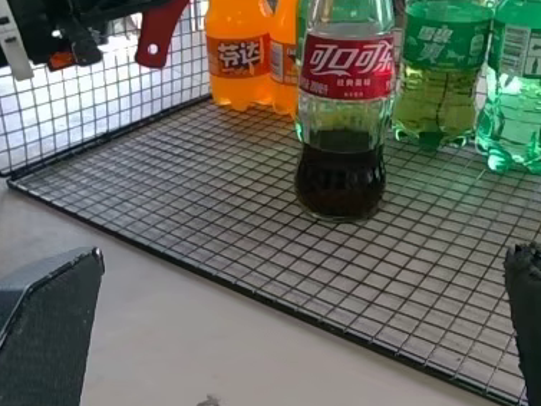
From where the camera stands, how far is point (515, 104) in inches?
14.79

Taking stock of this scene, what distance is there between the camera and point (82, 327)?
0.290ft

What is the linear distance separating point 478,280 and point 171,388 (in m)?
0.17

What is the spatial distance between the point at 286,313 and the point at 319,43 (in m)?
0.14

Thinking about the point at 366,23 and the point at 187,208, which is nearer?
the point at 366,23

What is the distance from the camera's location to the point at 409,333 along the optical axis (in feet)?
0.84

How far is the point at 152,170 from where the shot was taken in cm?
40.5

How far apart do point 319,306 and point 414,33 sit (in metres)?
0.22

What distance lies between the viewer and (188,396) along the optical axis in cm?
22.9

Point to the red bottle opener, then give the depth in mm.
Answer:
[155,33], 322 mm

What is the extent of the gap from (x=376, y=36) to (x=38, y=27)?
17.4cm

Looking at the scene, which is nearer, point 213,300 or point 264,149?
point 213,300

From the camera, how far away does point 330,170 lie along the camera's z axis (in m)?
0.32

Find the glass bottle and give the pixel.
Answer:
[346,68]

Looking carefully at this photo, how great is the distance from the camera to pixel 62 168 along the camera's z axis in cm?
40.5

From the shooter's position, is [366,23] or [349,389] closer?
[349,389]

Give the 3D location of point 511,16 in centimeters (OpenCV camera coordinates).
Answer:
(15.0, -11.6, 35.8)

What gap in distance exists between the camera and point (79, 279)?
0.289 feet

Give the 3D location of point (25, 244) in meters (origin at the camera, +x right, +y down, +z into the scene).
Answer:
(-0.144, 0.024, 0.324)
